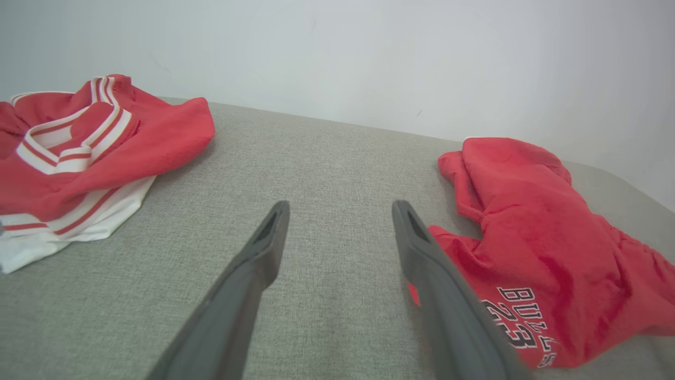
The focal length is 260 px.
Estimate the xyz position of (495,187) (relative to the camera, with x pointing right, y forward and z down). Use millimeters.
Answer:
(155, 243, -14)

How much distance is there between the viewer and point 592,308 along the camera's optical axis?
177 millimetres

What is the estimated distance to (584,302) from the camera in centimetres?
17.6

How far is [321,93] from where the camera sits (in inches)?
22.32

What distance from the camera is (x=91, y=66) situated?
0.51 metres

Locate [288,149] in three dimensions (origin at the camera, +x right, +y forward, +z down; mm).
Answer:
(-59, 310, -64)

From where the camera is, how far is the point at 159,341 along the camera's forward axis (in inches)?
5.58

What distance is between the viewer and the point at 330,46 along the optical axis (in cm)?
51.7

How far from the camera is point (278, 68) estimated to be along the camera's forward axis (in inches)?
21.01

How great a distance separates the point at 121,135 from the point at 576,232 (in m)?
0.40

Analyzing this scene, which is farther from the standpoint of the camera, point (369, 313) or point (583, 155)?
point (583, 155)

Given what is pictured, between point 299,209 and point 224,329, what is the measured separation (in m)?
0.17

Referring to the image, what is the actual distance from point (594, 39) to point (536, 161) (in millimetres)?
507

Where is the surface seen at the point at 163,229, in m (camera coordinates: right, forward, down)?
(-0.133, 0.192, 0.022)

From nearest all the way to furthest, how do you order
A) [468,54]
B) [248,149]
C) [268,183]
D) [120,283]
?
[120,283] < [268,183] < [248,149] < [468,54]

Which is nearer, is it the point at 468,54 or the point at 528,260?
the point at 528,260

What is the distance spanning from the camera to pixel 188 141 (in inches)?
9.37

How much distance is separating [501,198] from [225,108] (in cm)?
38.9

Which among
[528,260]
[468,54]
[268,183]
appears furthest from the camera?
[468,54]

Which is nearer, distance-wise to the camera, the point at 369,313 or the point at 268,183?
the point at 369,313

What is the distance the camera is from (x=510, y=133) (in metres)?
0.64

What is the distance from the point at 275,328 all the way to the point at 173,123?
0.712ft

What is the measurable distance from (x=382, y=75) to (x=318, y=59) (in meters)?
0.14
